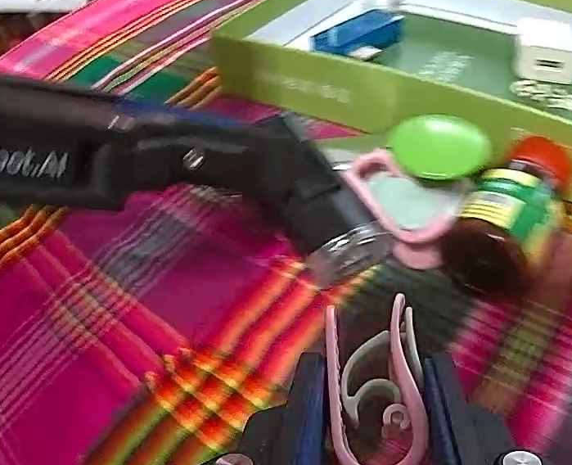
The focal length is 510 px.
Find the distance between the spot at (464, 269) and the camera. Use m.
Approximately 0.145m.

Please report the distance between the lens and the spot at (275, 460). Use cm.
The spot at (275, 460) sits about 8.1cm away.

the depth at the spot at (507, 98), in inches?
Around 8.6in.

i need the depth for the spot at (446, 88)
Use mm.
That's 170mm.

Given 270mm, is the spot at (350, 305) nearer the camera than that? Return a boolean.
true

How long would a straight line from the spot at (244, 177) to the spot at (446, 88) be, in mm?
83mm or so.

